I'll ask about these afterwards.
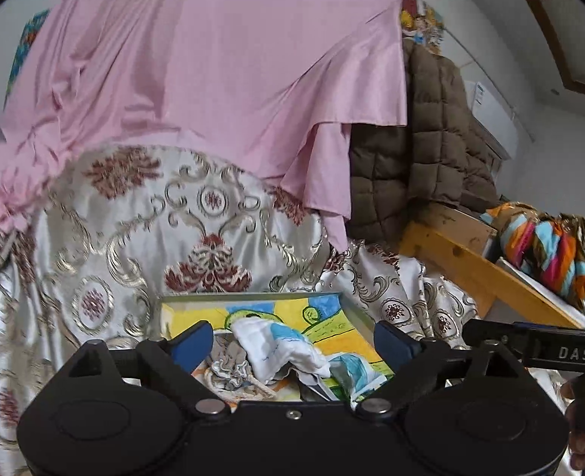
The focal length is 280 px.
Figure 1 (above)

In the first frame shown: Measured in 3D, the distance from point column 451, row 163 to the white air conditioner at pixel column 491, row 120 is 1162 millimetres.
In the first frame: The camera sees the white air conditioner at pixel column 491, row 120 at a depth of 1258 millimetres.
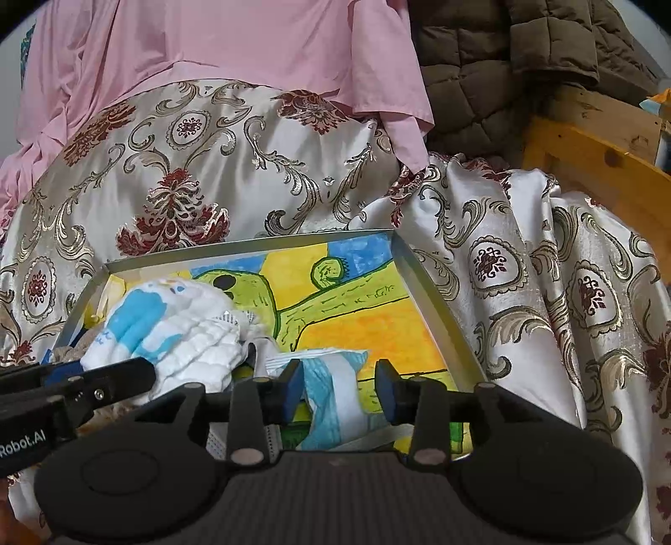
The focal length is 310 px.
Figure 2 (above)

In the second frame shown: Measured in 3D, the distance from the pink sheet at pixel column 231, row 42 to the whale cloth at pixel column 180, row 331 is 709 millimetres.
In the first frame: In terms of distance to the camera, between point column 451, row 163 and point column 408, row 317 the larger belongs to point column 451, row 163.
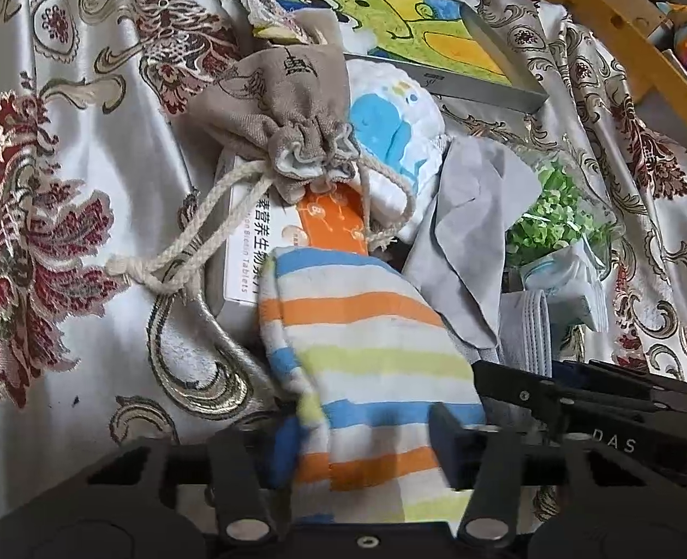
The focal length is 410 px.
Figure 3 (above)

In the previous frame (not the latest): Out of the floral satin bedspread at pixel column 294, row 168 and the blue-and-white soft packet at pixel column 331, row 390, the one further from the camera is the floral satin bedspread.
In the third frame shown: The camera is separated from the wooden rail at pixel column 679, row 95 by 440 millimetres.
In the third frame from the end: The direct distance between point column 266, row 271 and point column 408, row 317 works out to 267 millimetres.
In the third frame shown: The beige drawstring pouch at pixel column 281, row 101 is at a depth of 177 millimetres.
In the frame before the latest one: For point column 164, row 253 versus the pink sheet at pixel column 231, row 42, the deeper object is the pink sheet at pixel column 231, row 42.
